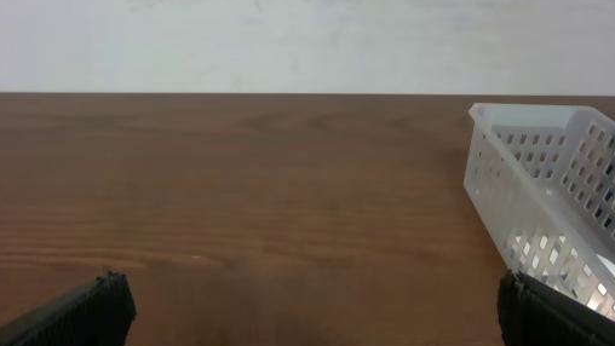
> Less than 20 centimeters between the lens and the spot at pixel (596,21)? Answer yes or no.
no
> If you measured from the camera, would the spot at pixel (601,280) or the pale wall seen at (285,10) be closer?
spot at pixel (601,280)
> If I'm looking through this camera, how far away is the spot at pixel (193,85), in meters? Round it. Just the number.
0.60
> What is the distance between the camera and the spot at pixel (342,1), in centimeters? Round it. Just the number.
54
